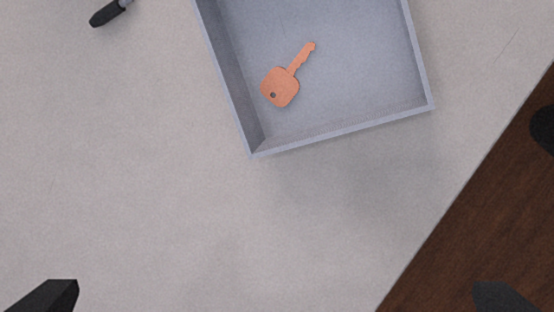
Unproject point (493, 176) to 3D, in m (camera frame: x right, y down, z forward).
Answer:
(0.473, 0.044, 1.002)

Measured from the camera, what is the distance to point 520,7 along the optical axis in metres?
0.266

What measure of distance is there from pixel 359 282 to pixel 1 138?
1.015 ft

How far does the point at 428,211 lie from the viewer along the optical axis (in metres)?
0.316

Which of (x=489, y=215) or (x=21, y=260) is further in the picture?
(x=489, y=215)

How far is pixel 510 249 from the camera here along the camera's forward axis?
1044 millimetres

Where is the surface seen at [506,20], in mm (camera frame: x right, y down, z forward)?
(135, -80, 270)

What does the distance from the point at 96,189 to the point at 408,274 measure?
91.8cm

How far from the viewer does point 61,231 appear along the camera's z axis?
393 mm

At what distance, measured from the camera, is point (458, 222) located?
1.051 m

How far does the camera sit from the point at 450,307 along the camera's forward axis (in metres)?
1.121

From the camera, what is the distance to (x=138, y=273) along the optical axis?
38.8cm

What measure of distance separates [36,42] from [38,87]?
3.4 cm

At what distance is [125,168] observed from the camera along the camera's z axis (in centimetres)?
35.9

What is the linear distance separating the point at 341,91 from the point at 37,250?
0.990ft

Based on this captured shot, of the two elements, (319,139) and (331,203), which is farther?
(331,203)

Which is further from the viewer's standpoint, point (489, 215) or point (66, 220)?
point (489, 215)
